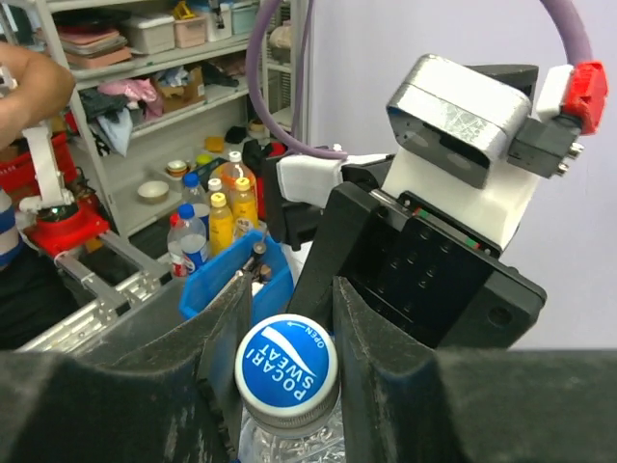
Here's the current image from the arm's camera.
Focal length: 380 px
Estimate how far from the lens pixel (202, 416) is. Answer: 2.9 in
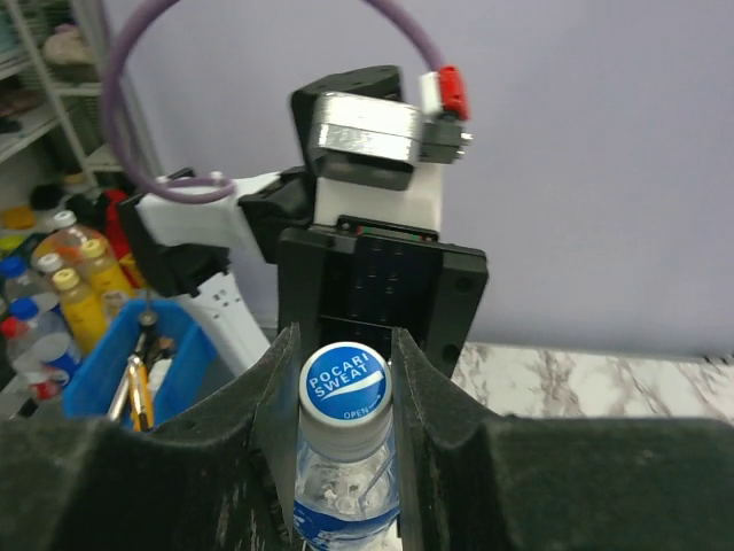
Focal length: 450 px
Estimate how far from the lens pixel (268, 442) is. Answer: 3.1 in
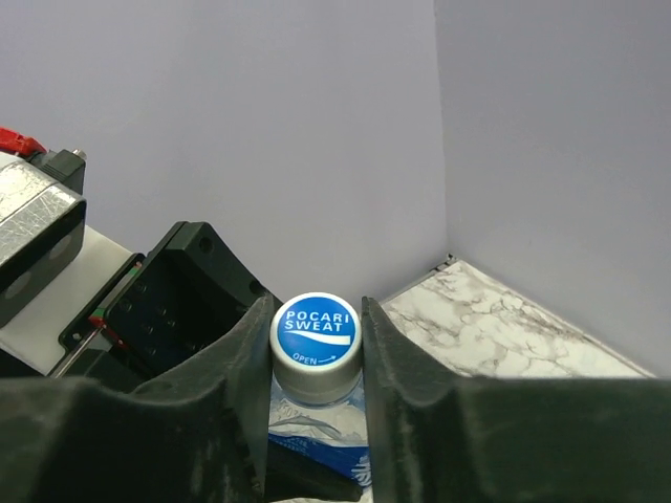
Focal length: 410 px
Estimate how far from the lens pixel (418, 140) is. Answer: 31.5 in
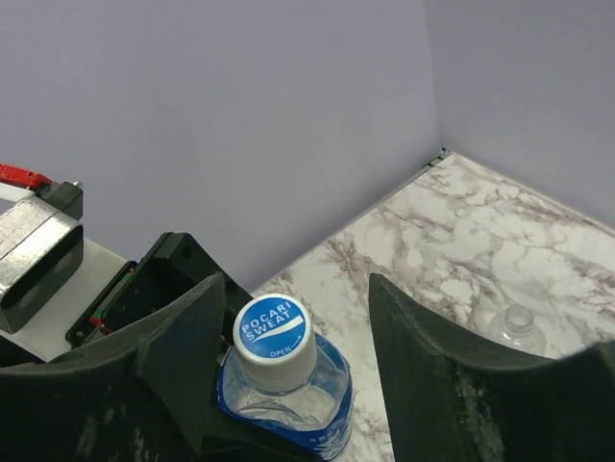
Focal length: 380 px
Estimate how far from the lens pixel (311, 243) is. Answer: 33.7 in
